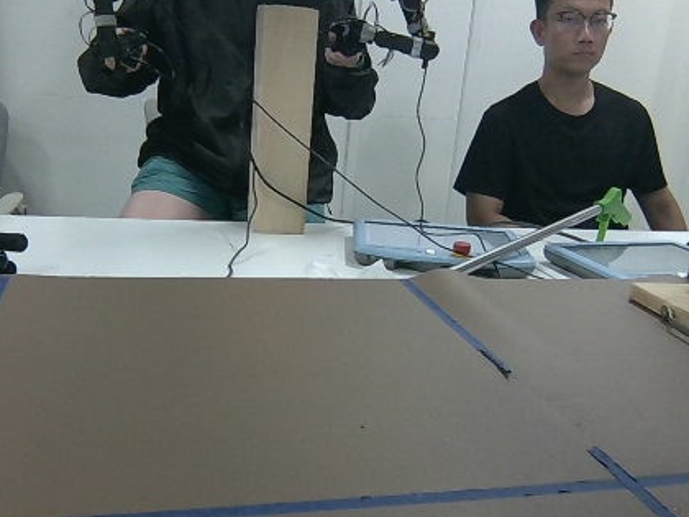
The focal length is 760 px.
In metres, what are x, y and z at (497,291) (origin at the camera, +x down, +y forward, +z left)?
(0.035, 0.816, -0.163)

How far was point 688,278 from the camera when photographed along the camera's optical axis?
0.910 m

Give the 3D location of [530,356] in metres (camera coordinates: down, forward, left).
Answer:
(0.083, 0.643, -0.156)

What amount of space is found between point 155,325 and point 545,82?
62.42 inches

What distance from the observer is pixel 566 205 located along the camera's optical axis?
78.15 inches

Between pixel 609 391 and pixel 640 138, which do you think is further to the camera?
pixel 640 138

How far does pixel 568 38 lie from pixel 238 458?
1672mm

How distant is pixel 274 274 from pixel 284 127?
13.06 inches

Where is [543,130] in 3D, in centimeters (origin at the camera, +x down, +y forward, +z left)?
(-32.2, 194.8, -50.1)

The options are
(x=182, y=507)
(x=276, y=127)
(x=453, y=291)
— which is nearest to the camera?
(x=182, y=507)

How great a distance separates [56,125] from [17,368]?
2085 millimetres

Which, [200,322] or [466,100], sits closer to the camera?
[200,322]

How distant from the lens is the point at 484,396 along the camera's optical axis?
0.559 meters

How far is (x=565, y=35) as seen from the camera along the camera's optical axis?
187.0 centimetres

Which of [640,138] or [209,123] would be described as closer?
[209,123]

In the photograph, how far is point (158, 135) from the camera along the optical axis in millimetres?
1696

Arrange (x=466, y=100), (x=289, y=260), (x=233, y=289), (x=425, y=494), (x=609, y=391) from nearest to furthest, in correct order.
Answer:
(x=425, y=494), (x=609, y=391), (x=233, y=289), (x=289, y=260), (x=466, y=100)

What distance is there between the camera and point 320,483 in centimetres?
42.5

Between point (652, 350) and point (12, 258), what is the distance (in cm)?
88.5

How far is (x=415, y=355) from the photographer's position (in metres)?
0.620

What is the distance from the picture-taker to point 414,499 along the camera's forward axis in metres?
0.420

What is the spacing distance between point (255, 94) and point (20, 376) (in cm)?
91.5

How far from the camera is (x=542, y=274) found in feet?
4.242
